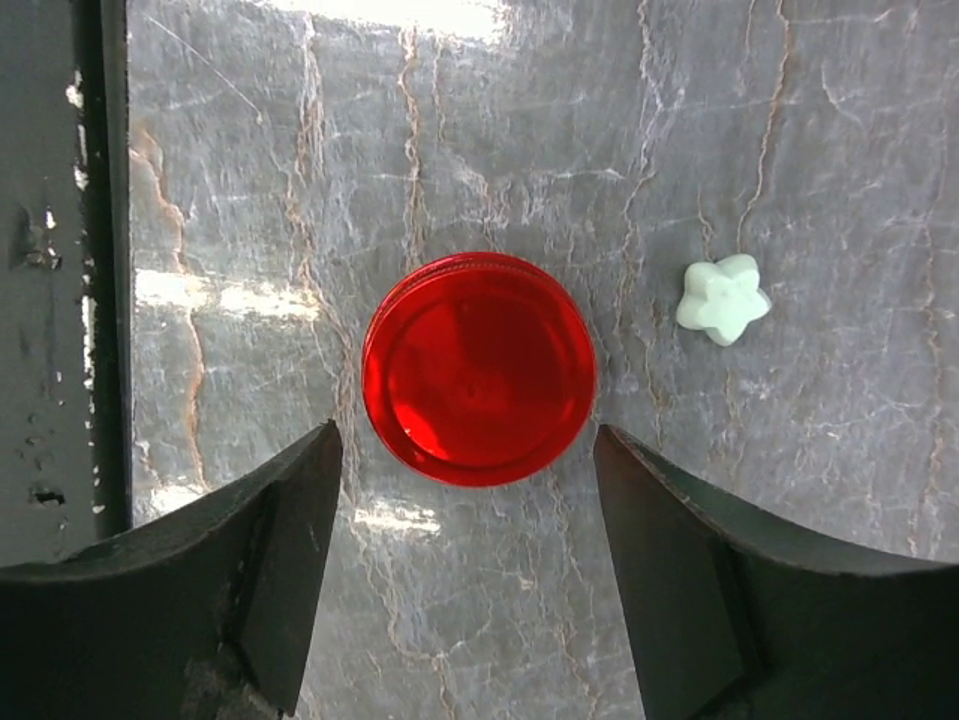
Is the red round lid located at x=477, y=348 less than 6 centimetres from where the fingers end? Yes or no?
yes
